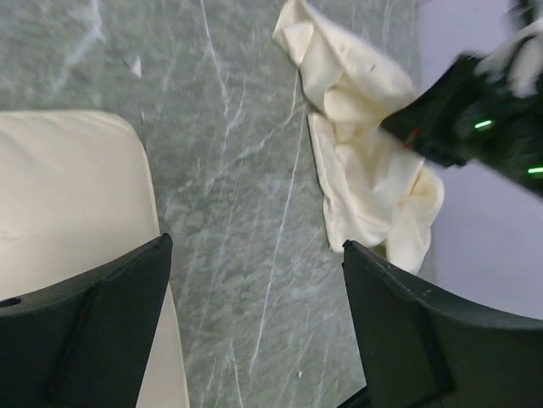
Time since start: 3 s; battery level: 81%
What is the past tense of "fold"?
Folded
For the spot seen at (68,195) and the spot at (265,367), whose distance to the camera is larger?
the spot at (265,367)
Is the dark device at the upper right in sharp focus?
No, the dark device at the upper right is blurred.
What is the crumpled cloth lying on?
The crumpled cloth is lying on a grey surface with pale veins.
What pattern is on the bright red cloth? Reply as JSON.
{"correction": "the cloth is cream, not bright red", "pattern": "none visible"}
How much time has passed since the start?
3 seconds have passed since the start.
